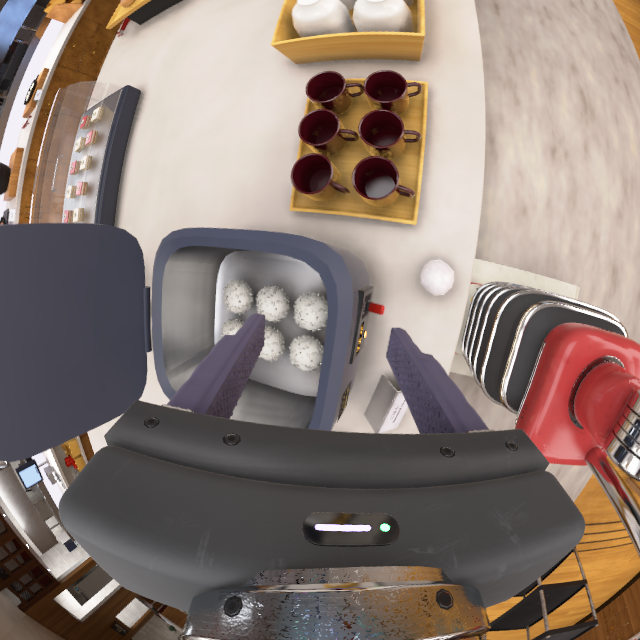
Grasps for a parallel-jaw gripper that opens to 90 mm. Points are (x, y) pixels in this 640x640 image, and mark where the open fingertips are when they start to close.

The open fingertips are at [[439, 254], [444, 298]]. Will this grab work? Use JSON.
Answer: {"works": true}

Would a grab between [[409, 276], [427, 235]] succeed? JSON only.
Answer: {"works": false, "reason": "misses"}

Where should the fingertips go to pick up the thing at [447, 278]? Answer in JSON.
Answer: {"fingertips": [[426, 296], [446, 256]]}

